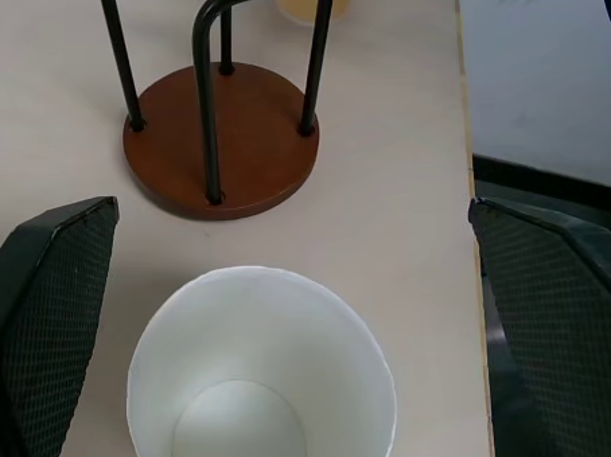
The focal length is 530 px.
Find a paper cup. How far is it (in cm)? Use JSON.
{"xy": [261, 393], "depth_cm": 21.2}
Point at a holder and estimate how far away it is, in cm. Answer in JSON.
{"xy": [268, 132], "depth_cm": 29.9}
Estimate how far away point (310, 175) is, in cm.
29.5
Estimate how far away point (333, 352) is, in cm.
16.8
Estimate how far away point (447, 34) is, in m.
0.38
